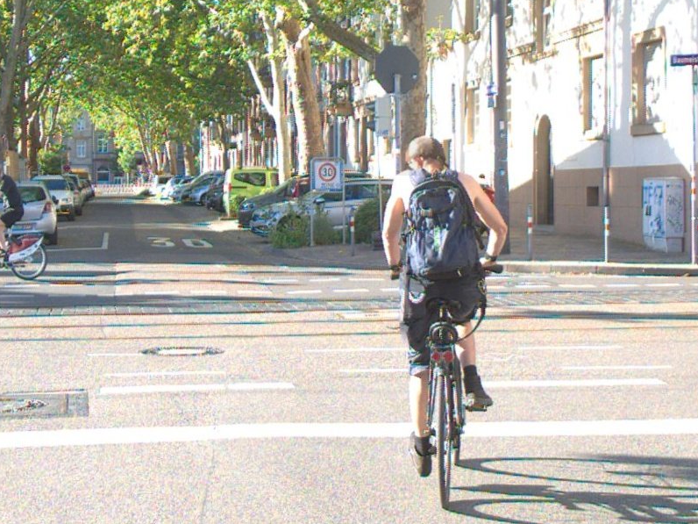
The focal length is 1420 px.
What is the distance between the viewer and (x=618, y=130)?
1217 inches

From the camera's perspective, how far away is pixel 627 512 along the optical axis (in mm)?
6923

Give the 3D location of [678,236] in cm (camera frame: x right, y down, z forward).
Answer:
(629, -47, 2737)

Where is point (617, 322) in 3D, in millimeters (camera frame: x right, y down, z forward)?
(3025, 646, 16152)

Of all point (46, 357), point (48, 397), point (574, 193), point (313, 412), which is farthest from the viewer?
point (574, 193)

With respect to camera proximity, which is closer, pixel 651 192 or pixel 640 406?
pixel 640 406

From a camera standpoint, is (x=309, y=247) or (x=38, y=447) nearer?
(x=38, y=447)

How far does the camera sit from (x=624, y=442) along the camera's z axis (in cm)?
887

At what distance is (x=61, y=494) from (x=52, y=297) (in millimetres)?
13161

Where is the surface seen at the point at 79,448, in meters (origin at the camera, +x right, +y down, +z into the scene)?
(-1.62, 1.07, 8.53)

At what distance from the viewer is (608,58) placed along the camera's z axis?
1231 inches

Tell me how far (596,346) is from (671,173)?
1524cm

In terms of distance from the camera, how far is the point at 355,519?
22.4 feet

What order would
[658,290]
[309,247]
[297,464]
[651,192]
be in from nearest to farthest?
[297,464], [658,290], [651,192], [309,247]

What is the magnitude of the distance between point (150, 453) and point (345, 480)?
1453 millimetres

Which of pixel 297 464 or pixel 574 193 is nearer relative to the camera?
pixel 297 464

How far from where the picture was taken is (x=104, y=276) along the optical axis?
24315 mm

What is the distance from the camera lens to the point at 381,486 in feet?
24.2

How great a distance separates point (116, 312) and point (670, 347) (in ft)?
24.3

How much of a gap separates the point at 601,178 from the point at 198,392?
2244 centimetres

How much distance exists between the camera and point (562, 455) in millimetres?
8409

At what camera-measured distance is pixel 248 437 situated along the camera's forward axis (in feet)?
28.7

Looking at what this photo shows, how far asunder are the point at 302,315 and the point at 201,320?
1.28 m
